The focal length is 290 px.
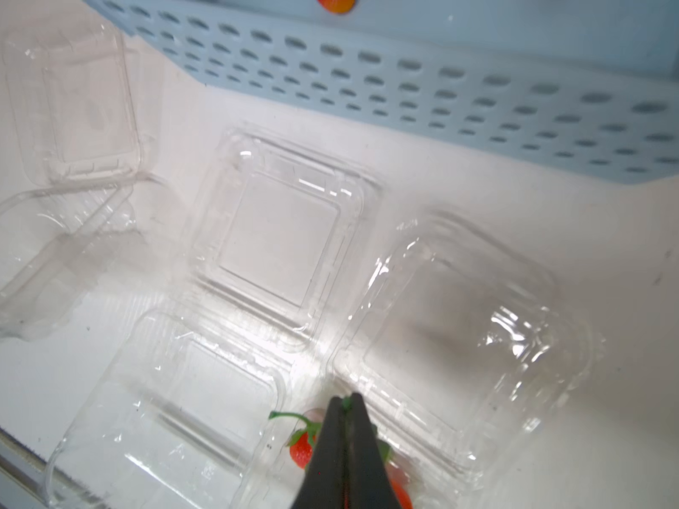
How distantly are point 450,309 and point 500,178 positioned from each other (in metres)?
0.076

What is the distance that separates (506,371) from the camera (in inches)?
6.37

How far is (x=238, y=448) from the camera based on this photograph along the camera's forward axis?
0.606 feet

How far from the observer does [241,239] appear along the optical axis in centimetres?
18.9

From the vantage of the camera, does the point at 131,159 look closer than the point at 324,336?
No

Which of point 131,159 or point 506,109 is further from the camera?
point 131,159

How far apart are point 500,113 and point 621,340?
0.133m

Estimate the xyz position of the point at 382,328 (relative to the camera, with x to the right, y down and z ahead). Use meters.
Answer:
(0.026, 0.042, 0.173)

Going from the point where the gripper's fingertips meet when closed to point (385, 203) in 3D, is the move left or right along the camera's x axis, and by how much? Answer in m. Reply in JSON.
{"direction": "right", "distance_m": 0.029}

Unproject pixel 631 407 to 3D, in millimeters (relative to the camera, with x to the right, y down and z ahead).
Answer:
(153, 75, 152)

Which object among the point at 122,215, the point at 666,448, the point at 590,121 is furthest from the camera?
the point at 122,215

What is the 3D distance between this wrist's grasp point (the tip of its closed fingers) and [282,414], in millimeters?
103

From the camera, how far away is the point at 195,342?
192 mm

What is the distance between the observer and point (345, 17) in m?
0.180

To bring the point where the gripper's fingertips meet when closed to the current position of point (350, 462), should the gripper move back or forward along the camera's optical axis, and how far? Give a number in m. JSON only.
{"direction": "back", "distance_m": 0.027}

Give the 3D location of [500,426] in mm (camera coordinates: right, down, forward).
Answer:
(90, 90, 162)

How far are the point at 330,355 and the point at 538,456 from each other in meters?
0.124

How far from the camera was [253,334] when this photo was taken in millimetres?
186

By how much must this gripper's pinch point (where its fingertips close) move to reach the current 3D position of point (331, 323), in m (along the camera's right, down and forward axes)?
(-0.004, -0.010, 0.082)

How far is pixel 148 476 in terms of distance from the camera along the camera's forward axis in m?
0.194

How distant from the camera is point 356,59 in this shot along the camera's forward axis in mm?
109

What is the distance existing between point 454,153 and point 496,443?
0.511 ft

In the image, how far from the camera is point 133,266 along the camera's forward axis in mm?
201

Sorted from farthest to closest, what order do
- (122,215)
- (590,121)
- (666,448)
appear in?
(122,215)
(666,448)
(590,121)

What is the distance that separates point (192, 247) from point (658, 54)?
28.5 cm

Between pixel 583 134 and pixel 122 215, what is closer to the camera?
pixel 583 134

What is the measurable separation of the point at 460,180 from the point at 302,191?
9.6cm
